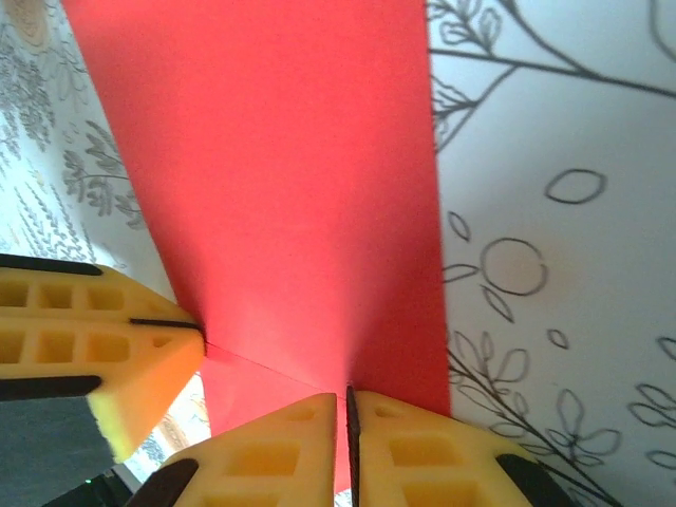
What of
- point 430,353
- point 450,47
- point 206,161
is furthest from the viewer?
point 206,161

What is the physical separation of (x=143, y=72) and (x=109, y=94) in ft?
0.08

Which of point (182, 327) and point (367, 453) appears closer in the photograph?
point (367, 453)

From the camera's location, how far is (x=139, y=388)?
0.11 meters

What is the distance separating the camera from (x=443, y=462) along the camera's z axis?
71 millimetres

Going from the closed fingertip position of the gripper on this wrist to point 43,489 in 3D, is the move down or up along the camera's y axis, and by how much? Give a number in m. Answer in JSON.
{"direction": "down", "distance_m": 0.028}

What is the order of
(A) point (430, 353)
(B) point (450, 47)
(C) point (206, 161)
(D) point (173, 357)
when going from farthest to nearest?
(D) point (173, 357)
(C) point (206, 161)
(A) point (430, 353)
(B) point (450, 47)

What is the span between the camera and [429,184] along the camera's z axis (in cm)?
6.2

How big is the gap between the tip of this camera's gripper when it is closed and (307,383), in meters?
0.01

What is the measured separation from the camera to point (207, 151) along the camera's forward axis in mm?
96

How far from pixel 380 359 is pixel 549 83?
2.22 inches

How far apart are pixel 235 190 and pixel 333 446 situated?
0.06m

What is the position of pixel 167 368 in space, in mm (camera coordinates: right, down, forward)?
(-51, 33, 119)

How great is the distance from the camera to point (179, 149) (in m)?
0.10

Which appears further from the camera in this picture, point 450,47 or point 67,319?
point 67,319

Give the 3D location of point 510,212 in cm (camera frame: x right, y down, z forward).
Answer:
(2.3, -0.5, 5.5)

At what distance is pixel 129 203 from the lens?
137 mm

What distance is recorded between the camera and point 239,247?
0.10 m

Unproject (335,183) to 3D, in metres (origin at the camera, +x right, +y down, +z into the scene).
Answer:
(-0.001, -0.012, 0.074)

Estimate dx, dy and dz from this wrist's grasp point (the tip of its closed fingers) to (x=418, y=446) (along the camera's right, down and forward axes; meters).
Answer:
(0.012, -0.002, -0.022)

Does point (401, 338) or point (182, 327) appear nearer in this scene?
point (401, 338)

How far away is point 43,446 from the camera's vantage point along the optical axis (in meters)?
0.10

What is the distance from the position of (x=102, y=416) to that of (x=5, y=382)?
23mm

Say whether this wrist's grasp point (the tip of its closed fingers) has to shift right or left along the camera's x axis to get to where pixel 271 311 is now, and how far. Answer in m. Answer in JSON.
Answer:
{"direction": "left", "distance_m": 0.018}

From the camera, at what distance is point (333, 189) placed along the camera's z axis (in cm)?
7.4

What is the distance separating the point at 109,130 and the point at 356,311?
0.10 meters

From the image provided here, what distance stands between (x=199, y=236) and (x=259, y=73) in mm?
53
